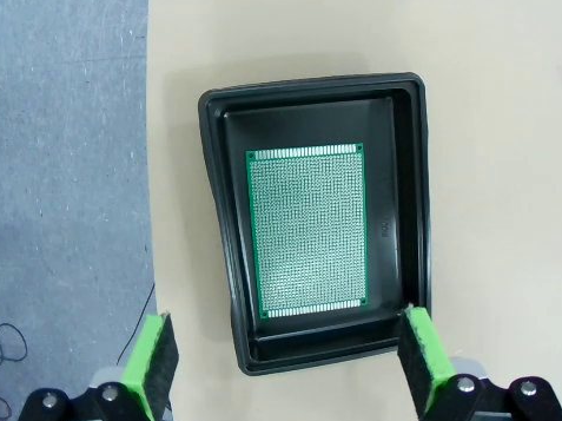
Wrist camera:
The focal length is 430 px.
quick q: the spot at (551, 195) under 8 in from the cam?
No.
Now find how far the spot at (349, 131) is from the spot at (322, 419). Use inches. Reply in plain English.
Measured point to point, the spot at (322, 419) and the spot at (349, 131) are 9.3 in apart.
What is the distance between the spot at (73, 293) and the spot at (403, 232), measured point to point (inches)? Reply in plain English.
Taking depth into account, the spot at (73, 293) and the spot at (403, 232) are 44.8 in apart.
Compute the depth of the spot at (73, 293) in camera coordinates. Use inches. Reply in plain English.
The z-distance from the camera to the spot at (73, 293) is 45.3 in.
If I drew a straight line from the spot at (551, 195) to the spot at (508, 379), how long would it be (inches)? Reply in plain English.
The straight-line distance between the spot at (551, 195) and the spot at (508, 379) is 7.2 in.
